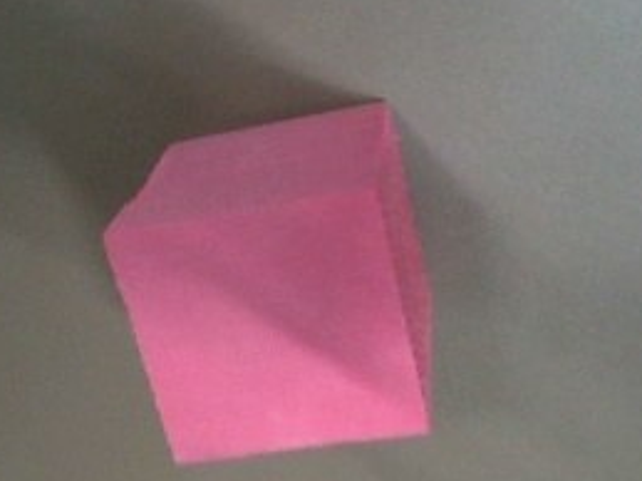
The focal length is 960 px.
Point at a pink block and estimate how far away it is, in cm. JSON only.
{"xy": [268, 266], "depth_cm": 19.6}
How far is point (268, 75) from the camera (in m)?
0.243
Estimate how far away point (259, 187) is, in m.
0.205
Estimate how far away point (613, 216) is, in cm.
24.5
